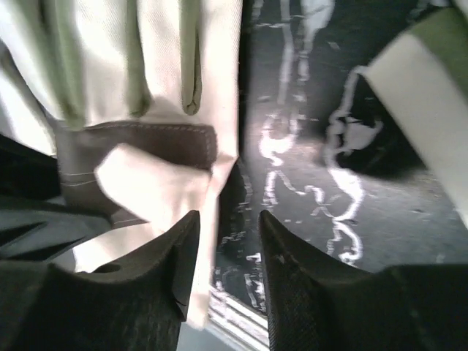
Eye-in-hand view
fingers to the glove at column 137, row 73 forward along the approach axis:
77 mm
L/R of the glove at column 137, row 73 w.r.t. gripper:
Left
